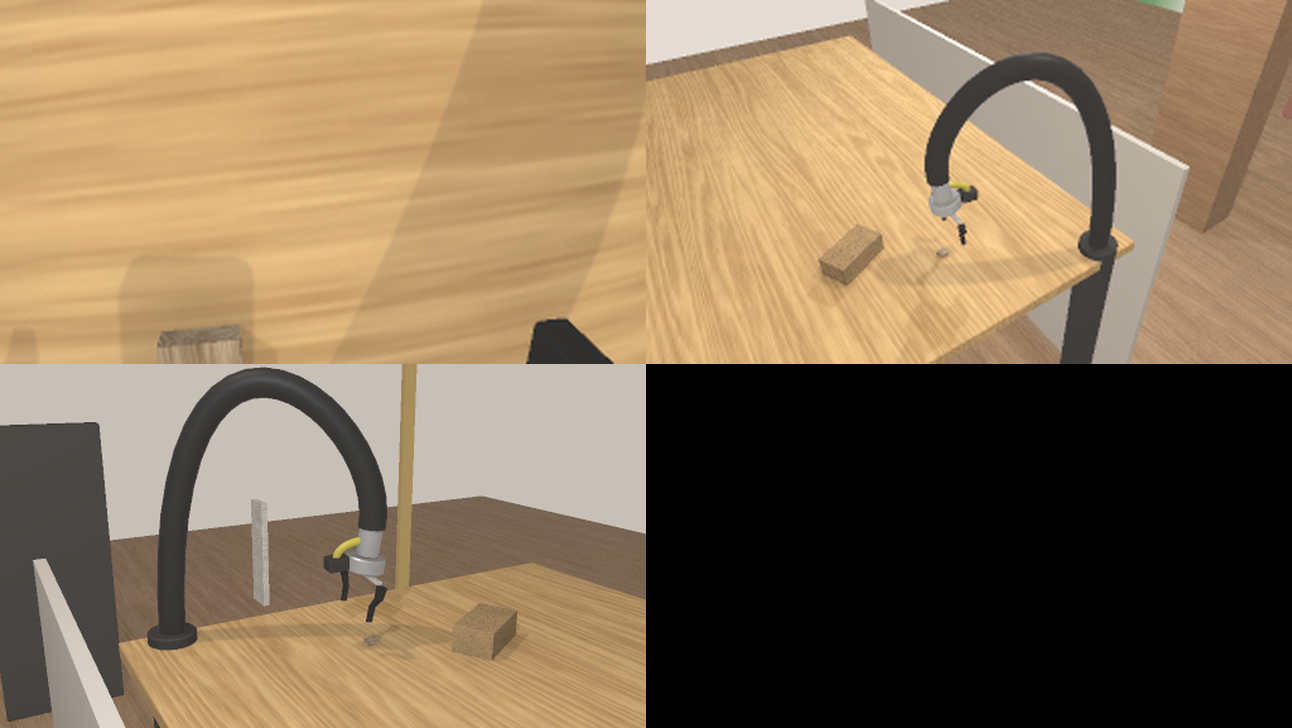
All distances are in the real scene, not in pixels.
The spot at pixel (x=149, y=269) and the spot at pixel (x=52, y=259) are 2.6 cm apart.
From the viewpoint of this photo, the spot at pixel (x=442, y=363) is 16.0 cm away.
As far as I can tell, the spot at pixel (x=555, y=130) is 15.7 cm from the camera.
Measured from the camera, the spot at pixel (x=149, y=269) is 14.4 cm away.
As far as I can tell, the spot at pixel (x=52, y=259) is 13.9 cm from the camera.
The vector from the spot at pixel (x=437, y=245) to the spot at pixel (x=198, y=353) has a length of 6.9 cm.
